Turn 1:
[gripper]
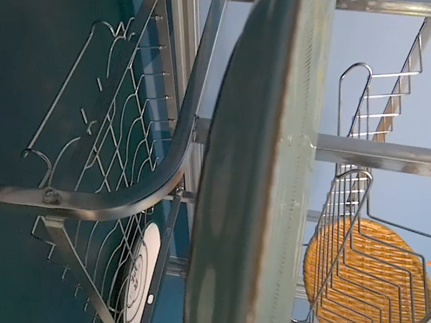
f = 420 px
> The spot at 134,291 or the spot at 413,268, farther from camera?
The spot at 134,291
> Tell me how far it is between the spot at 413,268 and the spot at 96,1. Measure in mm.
372 mm
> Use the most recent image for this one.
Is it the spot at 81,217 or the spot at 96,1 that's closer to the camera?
The spot at 81,217
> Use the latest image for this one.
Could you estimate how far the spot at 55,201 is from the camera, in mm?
229 mm
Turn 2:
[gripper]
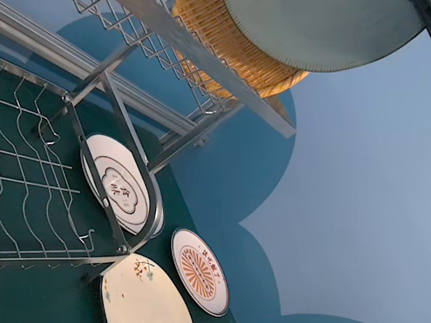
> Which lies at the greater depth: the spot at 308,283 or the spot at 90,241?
The spot at 308,283
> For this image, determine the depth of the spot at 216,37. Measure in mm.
422 mm
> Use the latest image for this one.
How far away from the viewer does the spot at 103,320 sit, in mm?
499 mm
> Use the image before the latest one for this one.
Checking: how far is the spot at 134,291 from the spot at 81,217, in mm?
455 mm
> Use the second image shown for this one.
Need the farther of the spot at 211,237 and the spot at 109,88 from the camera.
The spot at 211,237
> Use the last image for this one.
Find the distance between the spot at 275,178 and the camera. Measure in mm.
891 mm
